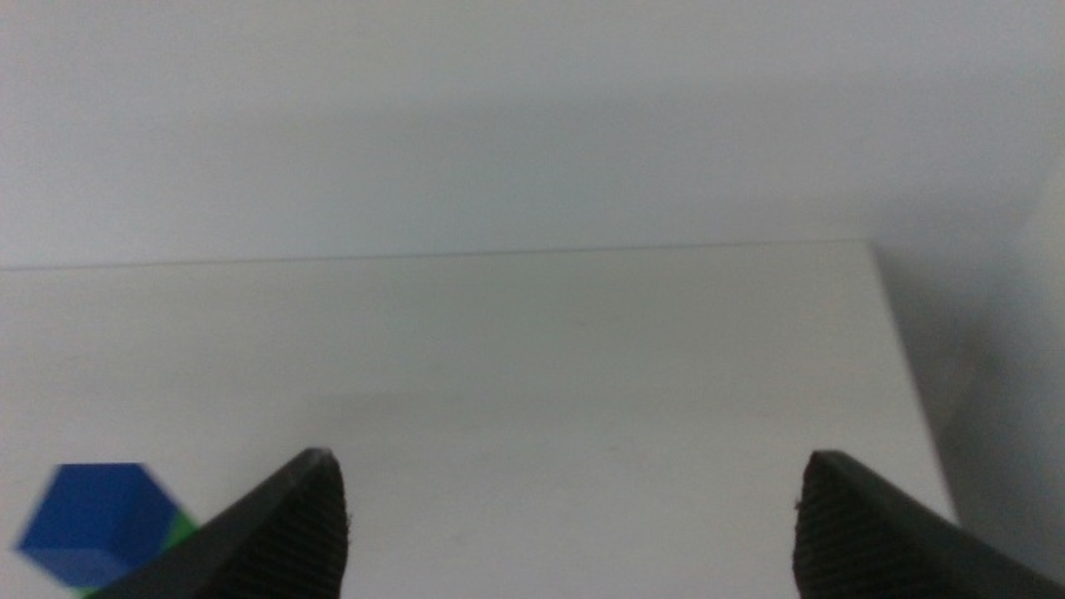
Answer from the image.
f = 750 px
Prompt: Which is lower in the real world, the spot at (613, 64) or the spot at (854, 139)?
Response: The spot at (854, 139)

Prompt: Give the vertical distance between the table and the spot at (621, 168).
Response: 0.096 m

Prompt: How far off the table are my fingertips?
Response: 0.384 m

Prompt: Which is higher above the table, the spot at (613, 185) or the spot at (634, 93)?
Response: The spot at (634, 93)

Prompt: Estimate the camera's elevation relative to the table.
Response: 0.492 m

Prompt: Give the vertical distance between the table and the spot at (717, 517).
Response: 0.000 m

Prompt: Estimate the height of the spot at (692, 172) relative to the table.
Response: 0.088 m

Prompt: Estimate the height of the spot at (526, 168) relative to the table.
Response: 0.101 m

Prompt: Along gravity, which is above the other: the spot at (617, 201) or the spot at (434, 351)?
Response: The spot at (617, 201)

